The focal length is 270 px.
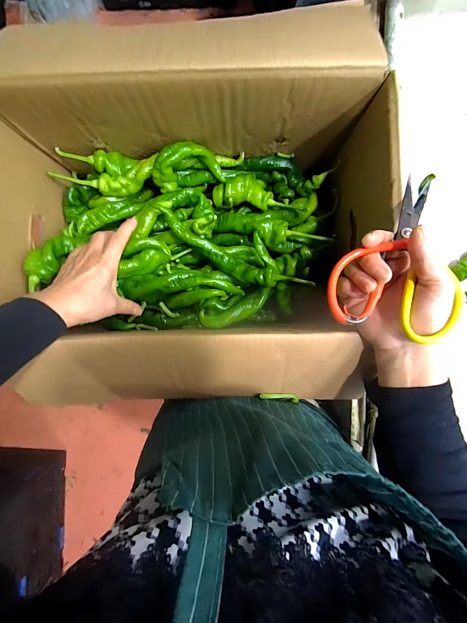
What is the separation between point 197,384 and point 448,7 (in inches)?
27.97

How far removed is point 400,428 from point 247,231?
1.114 feet

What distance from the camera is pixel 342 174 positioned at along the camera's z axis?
439mm

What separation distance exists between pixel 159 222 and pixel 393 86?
354mm

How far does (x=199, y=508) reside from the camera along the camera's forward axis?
154 millimetres

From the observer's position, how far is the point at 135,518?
209mm

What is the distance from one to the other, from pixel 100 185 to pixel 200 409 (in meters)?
0.39

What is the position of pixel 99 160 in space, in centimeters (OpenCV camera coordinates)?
(-21.7, -24.5, 43.7)

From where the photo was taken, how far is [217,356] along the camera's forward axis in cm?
32.7

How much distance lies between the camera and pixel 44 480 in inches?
43.00

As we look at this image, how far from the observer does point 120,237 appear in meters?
0.35

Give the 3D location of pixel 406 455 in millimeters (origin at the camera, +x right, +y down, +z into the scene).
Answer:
(179, 149, 279)

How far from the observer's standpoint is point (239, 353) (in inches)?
12.61

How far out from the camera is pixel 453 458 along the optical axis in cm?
26.7

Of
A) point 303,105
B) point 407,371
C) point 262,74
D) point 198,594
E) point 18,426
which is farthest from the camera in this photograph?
point 18,426

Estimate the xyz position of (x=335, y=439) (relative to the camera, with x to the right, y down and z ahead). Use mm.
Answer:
(109, 137, 289)

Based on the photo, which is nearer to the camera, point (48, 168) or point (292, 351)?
point (292, 351)

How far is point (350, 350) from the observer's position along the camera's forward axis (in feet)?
1.03

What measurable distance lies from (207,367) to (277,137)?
362 mm

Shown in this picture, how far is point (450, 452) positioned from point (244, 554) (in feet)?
0.77

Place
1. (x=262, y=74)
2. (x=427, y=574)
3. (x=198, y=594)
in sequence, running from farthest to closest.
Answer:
1. (x=262, y=74)
2. (x=427, y=574)
3. (x=198, y=594)

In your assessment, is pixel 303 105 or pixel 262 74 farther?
pixel 303 105
